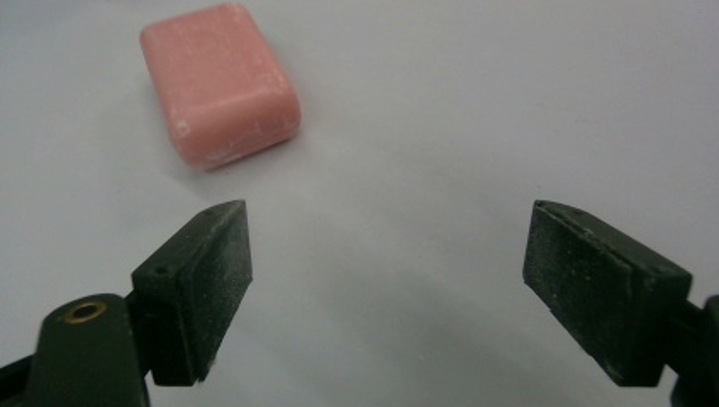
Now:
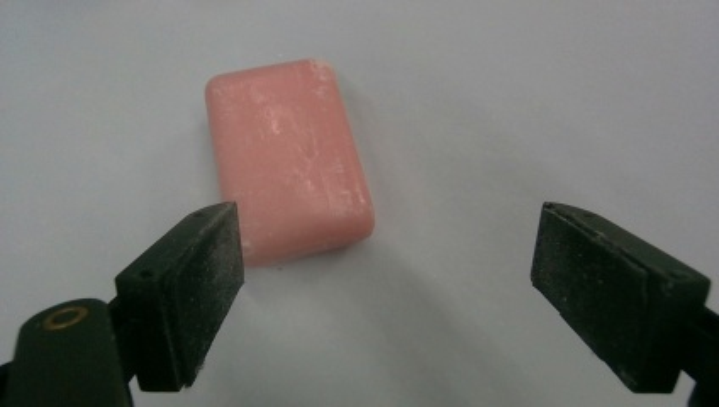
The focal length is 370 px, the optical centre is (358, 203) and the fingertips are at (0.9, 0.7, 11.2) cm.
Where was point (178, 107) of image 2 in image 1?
[124, 78]
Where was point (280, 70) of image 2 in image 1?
[200, 13]
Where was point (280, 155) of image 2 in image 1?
[205, 61]
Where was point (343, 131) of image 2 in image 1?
[258, 40]
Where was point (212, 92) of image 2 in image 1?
[145, 35]
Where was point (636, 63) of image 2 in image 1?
out of view
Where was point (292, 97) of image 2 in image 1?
[211, 25]
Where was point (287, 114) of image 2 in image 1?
[208, 36]
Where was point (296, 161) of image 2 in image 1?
[220, 63]
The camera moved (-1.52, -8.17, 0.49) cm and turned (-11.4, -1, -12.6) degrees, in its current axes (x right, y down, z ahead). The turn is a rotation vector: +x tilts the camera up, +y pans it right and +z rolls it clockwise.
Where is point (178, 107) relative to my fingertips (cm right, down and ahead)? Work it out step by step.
In image 1: (124, 78)
Lens distortion: small
Without the rotation = (124, 78) rotated by (11.4, 1, 12.6) degrees = (153, -63)
Shift in y = -63 - 107 = -170 px
Pixels from centre = -63 - 203 = -266 px
Depth = (focal length × move down - pixels from centre × move ahead) / shift = (370 × (-8.17) - (-266) × 0.49) / (-170) = (-3022.9 - (-130.34)) / (-170) = -2892.56 / (-170) = 17.0 cm
Right of the camera = (x - centre x) × depth / focal length = (178 - 358) × 17.0 / 370 = -8.3 cm
Down from the camera = (y - centre y) × depth / focal length = (107 - 203) × 17.0 / 370 = -4.4 cm
From the fingertips = (right, down, depth) - fingertips = (-8.3, -4.4, 17.0) - (0.9, 0.7, 11.2) = (-9.2, -5.1, 5.8) cm
Between the fingers? no
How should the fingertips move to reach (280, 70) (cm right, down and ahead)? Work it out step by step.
In image 1: (200, 13)
Lens distortion: small
Without the rotation = (200, 13) rotated by (11.4, 1, 12.6) degrees = (245, -126)
Shift in y = -126 - 70 = -196 px
Pixels from centre = -126 - 203 = -329 px
Depth = (focal length × move down - pixels from centre × move ahead) / shift = (370 × (-8.17) - (-329) × 0.49) / (-196) = (-3022.9 - (-161.21)) / (-196) = -2861.69 / (-196) = 14.6 cm
Right of the camera = (x - centre x) × depth / focal length = (280 - 358) × 14.6 / 370 = -3.1 cm
Down from the camera = (y - centre y) × depth / focal length = (70 - 203) × 14.6 / 370 = -5.2 cm
From the fingertips = (right, down, depth) - fingertips = (-3.1, -5.2, 14.6) - (0.9, 0.7, 11.2) = (-4.0, -5.9, 3.4) cm
Between the fingers? no
